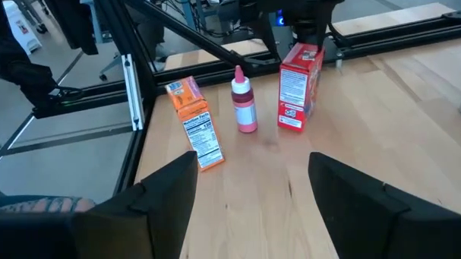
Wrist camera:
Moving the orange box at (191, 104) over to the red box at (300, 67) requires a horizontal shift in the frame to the right.
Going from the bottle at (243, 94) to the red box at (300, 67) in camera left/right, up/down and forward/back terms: 7.3 cm right, 3.0 cm up and 4.8 cm back.
